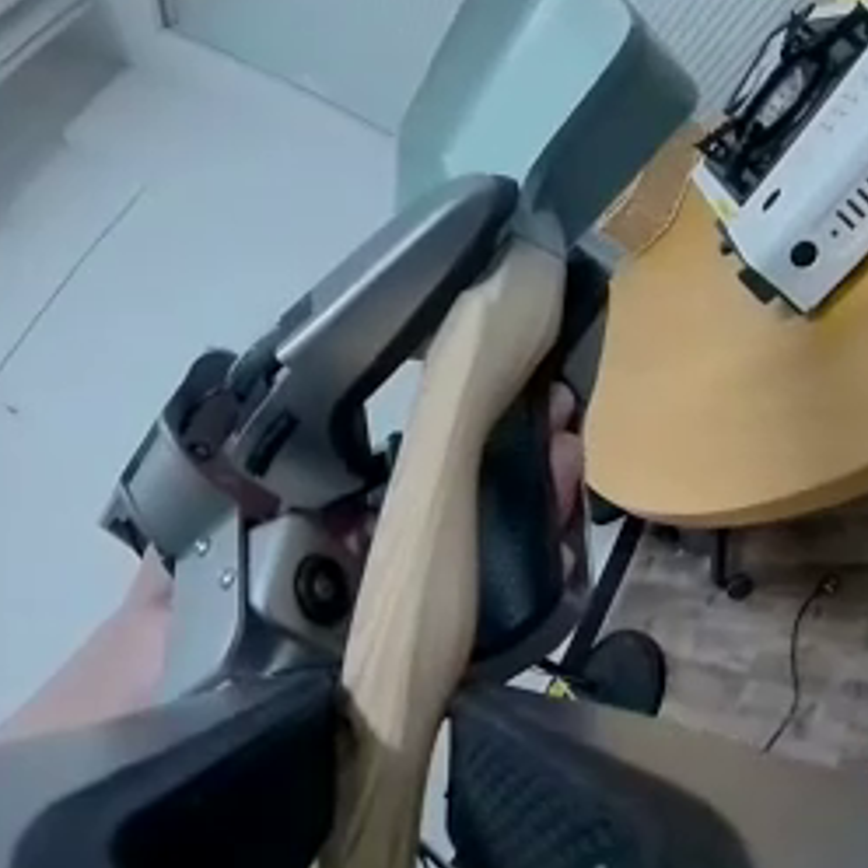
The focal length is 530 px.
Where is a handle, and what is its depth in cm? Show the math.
Location: (407, 659)
Endpoints: (361, 581), (477, 607)
Size in pixels = sqrt((477 - 361)^2 + (607 - 581)^2) = 119 px
Actual size: about 2.4 cm
Depth = focal length * actual size / size in pixels = 530 * 2.4 / 119 = 10.7 cm
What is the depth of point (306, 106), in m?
1.57
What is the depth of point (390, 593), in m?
0.10
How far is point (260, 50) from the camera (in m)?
1.46
